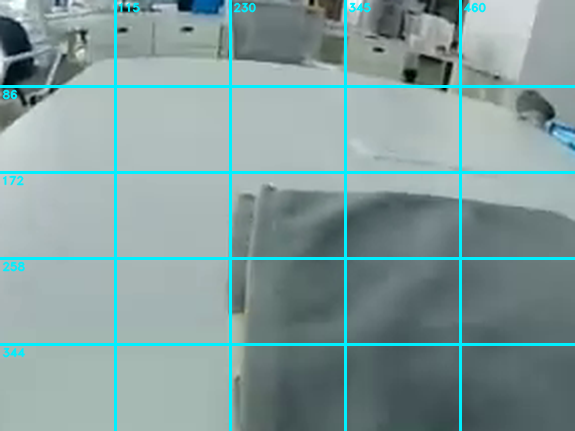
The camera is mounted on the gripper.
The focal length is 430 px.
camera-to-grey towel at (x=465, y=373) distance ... 20 cm
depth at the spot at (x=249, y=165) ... 41 cm
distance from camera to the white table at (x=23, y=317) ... 20 cm
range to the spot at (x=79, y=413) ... 16 cm
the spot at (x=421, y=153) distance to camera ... 53 cm
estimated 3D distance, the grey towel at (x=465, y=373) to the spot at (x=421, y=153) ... 38 cm
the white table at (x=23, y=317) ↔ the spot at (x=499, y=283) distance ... 32 cm
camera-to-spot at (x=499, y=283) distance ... 29 cm
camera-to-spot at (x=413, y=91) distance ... 97 cm
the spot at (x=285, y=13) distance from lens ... 241 cm
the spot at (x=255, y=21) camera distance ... 232 cm
